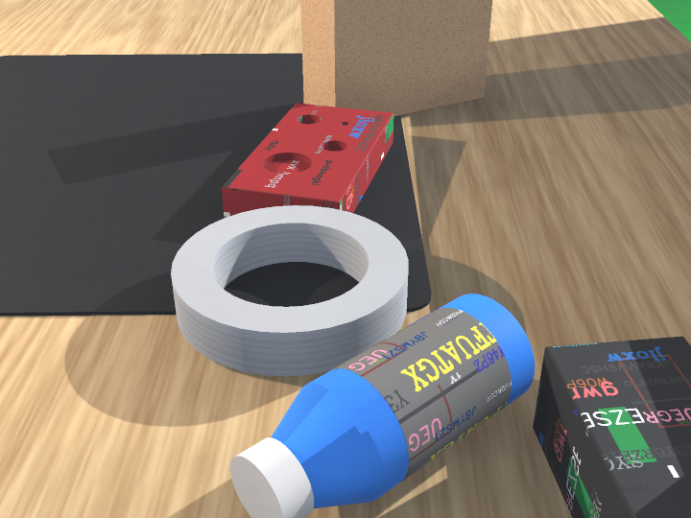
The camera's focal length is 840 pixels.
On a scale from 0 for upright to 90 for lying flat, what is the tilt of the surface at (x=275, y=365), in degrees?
About 0°
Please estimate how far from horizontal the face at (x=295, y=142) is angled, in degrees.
About 0°
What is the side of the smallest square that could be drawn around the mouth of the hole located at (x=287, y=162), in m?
About 0.030 meters
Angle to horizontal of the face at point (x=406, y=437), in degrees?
About 66°
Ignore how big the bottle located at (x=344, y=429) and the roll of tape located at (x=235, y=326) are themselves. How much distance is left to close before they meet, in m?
About 0.025 meters
